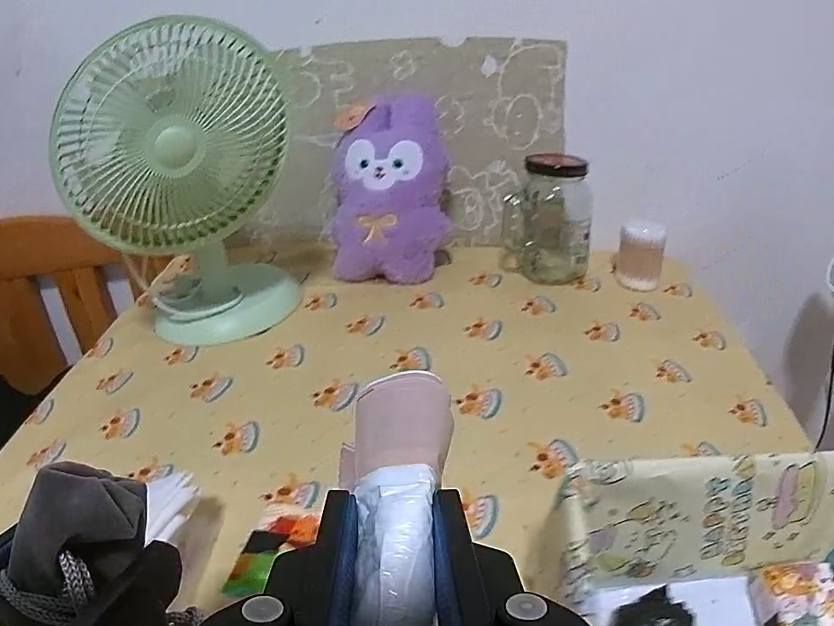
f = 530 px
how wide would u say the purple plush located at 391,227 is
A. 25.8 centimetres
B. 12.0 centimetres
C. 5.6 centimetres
B
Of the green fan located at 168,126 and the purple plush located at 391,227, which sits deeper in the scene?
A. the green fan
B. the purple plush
B
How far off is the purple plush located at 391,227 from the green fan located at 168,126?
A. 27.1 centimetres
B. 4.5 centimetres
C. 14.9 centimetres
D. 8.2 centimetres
A
